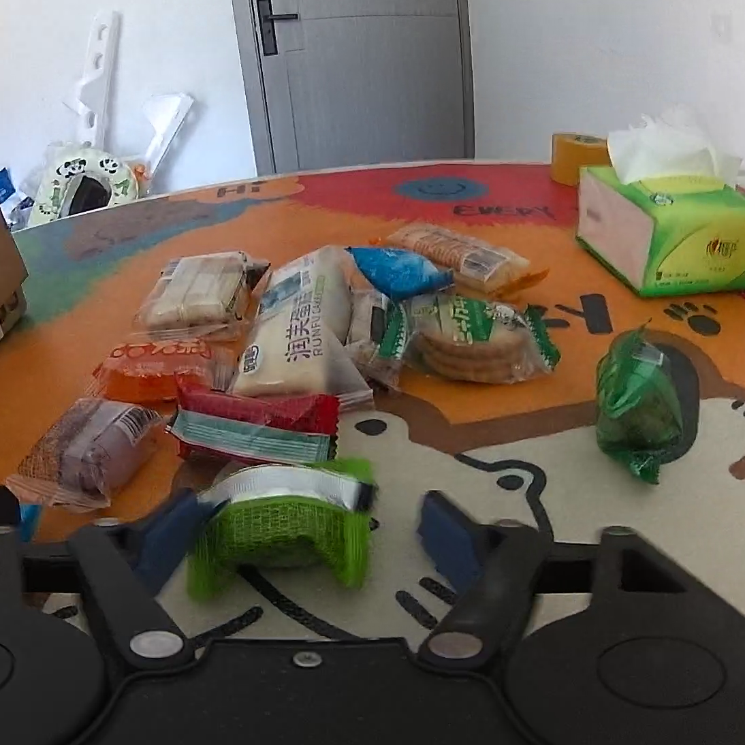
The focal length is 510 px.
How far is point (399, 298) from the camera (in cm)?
25.6
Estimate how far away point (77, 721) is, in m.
0.040
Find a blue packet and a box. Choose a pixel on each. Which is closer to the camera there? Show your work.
Blue packet: pixel (396, 273), depth ≈ 25.8 cm
Box: pixel (673, 236), depth ≈ 23.3 cm
Compare the depths: 23.3 < 25.8
Closer to the camera: box
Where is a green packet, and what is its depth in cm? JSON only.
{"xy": [639, 411], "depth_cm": 14.7}
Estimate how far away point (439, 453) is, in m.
0.188
